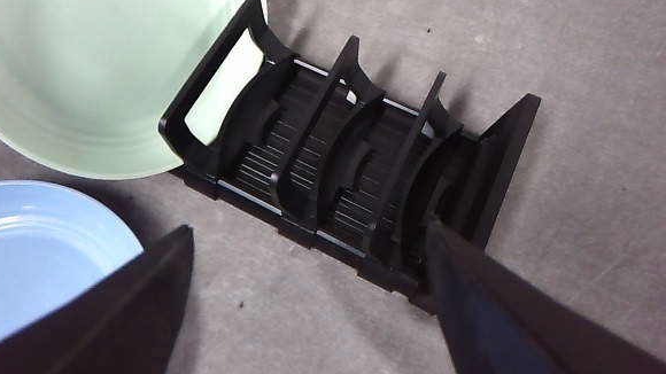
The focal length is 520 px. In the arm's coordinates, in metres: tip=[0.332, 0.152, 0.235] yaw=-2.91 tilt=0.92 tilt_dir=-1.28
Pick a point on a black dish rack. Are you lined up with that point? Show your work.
Black dish rack: at (348, 169)
Where the gripper would land, going straight down: (330, 352)
Error right in the picture ≈ 0.013 m
Error up in the picture ≈ 0.105 m
Picture right, in the arm's axes = (cos(yaw), sin(yaw)) = (cos(-2.91), sin(-2.91)) = (-0.973, -0.230)
Picture up, in the arm's axes = (-sin(yaw), cos(yaw)) = (0.230, -0.973)
Move = error right × picture right + error up × picture up = 0.013 × (-0.973, -0.230) + 0.105 × (0.230, -0.973) = (0.012, -0.105) m
Goal = tip + move = (0.332, 0.152) + (0.012, -0.105) = (0.344, 0.047) m
Distance to move = √(0.012² + (-0.105)²) = 0.106 m
Lined up (within 0.02 m)? 0.106 ≥ 0.02, so no
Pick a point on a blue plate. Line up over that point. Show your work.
Blue plate: at (18, 247)
Where the gripper would land, going straight down: (330, 352)
Error right in the picture ≈ -0.192 m
Error up in the picture ≈ 0.058 m
Picture right, in the arm's axes = (cos(yaw), sin(yaw)) = (cos(-2.91), sin(-2.91)) = (-0.973, -0.230)
Picture up, in the arm's axes = (-sin(yaw), cos(yaw)) = (0.230, -0.973)
Move = error right × picture right + error up × picture up = -0.192 × (-0.973, -0.230) + 0.058 × (0.230, -0.973) = (0.200, -0.012) m
Goal = tip + move = (0.332, 0.152) + (0.200, -0.012) = (0.532, 0.140) m
Distance to move = √(0.200² + (-0.012)²) = 0.200 m
Lined up already (within 0.02 m)? 0.200 ≥ 0.02, so no
